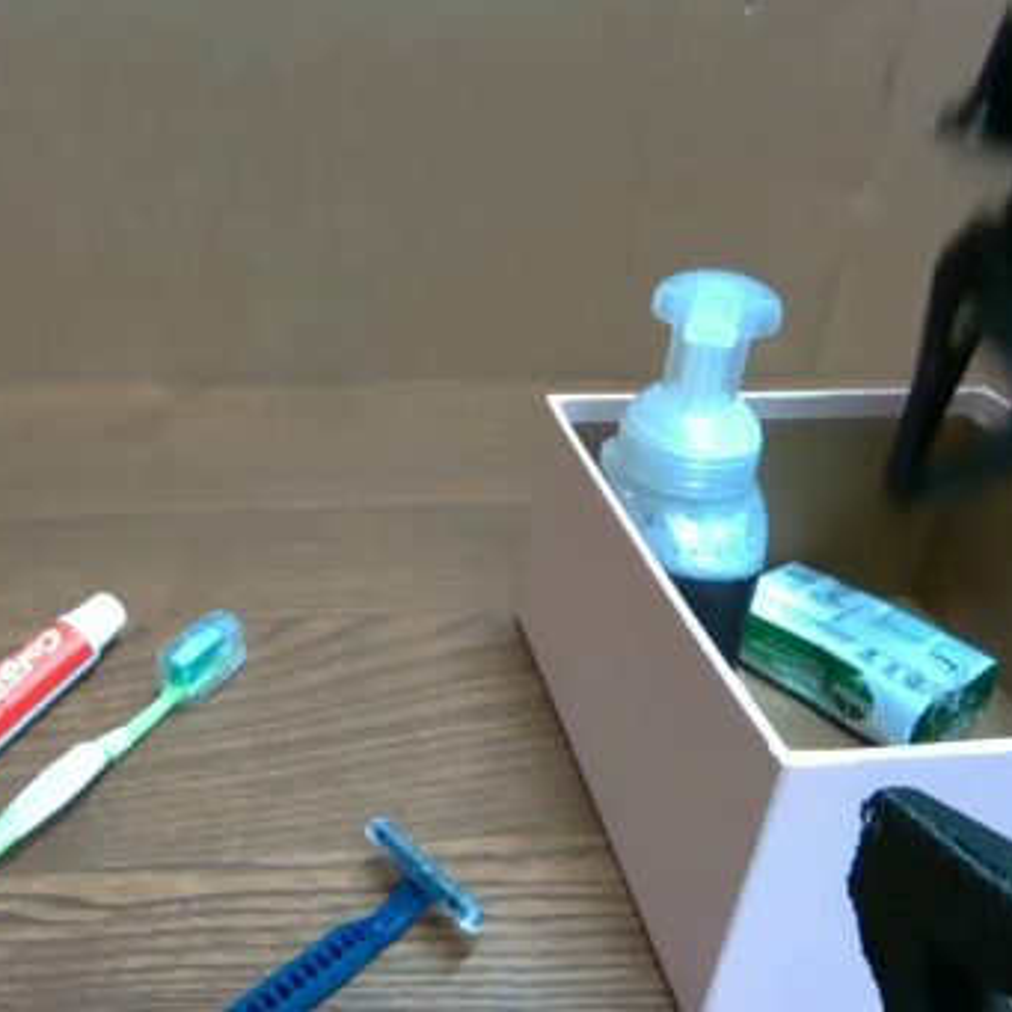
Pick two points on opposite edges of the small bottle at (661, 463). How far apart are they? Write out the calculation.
Real span ≈ 4.4 cm
Opposite edges: (603, 460), (754, 470)
Span in pixels = sqrt((754 - 603)^2 + (470 - 460)^2) = 151 px
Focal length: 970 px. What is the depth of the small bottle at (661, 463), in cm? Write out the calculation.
Depth = focal length * real span / span in pixels = 970 * 4.4 / 151 = 28.3 cm
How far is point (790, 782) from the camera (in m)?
0.199
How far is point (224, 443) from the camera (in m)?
0.537
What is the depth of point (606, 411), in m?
0.345
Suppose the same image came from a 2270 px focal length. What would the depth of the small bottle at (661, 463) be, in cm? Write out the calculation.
Depth = focal length * real span / span in pixels = 2270 * 4.4 / 151 = 66.1 cm
